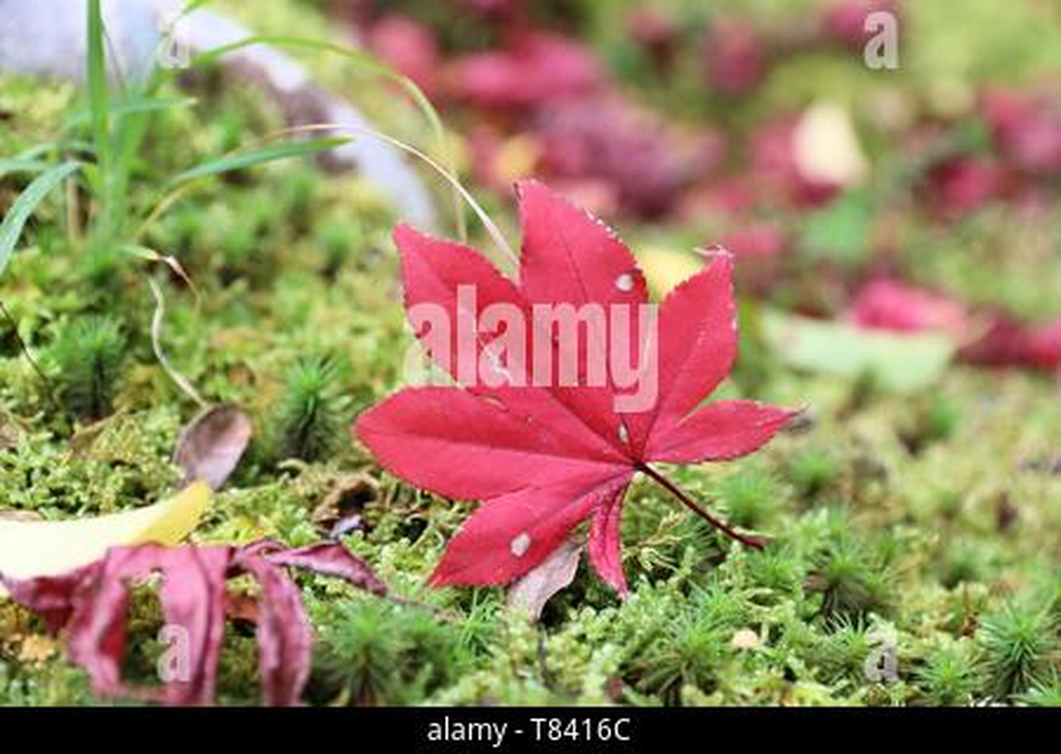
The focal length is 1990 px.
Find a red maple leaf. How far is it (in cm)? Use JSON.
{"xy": [555, 418], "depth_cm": 29.3}
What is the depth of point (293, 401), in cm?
33.6
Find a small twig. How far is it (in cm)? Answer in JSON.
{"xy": [159, 347], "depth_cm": 35.3}
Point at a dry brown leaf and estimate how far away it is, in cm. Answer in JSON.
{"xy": [545, 578], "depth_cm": 29.8}
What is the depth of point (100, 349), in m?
0.337
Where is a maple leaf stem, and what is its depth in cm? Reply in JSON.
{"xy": [701, 510], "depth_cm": 30.8}
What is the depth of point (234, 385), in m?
0.355
